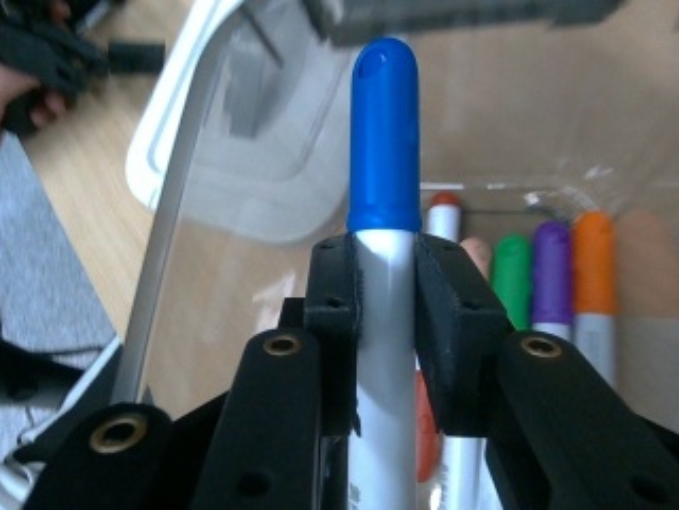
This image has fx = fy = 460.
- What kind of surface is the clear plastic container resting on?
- It is resting on a light wood-coloured tabletop.
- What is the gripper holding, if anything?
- The gripper is holding a white marker with a blue cap.
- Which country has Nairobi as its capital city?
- Nairobi is the capital of Kenya.
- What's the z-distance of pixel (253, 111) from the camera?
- Its depth is about 17.8 cm.
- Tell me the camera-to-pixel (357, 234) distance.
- About 10.2 cm.
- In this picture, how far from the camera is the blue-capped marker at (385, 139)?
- Close to 10.3 cm.
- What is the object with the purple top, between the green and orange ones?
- A marker with a purple cap
